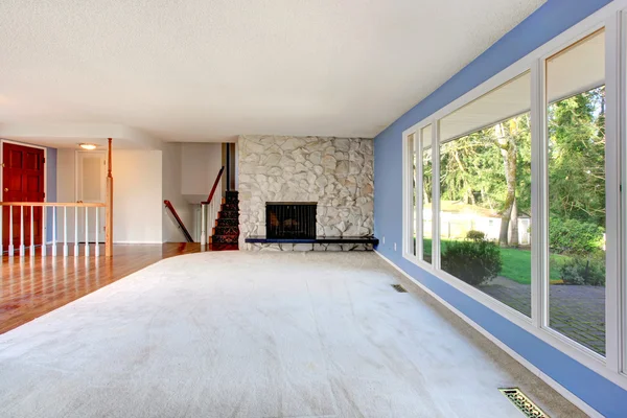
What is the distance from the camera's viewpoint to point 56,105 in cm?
484

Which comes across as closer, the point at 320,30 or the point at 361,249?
the point at 320,30

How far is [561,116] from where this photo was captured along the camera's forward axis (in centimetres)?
224

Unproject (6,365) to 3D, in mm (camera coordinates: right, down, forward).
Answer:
(-1947, 992, 2234)

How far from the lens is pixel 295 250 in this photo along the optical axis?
7.33 metres

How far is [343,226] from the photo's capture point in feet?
24.6

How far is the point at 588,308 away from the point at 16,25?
441 centimetres

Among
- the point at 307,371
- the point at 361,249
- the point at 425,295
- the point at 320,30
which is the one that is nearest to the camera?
the point at 307,371

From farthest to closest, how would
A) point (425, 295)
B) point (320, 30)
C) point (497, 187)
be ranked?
point (425, 295) > point (497, 187) > point (320, 30)

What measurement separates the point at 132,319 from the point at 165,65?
92.8 inches

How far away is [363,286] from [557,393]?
2.47 metres

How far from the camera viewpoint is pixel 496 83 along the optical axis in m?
2.86

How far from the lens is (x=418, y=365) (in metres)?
2.29

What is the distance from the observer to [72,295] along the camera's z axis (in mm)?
3848

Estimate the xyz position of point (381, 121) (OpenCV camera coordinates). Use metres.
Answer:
(1.14, -1.45, 5.86)

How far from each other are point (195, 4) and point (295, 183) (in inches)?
203

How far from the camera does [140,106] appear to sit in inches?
192

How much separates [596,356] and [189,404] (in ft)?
6.96

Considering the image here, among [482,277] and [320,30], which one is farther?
[482,277]

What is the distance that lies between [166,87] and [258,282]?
2578mm

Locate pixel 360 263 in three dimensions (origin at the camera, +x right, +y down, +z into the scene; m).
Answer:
(0.78, 0.92, 5.91)

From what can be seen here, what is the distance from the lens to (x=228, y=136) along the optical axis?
24.2 feet

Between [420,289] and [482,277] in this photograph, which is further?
[420,289]
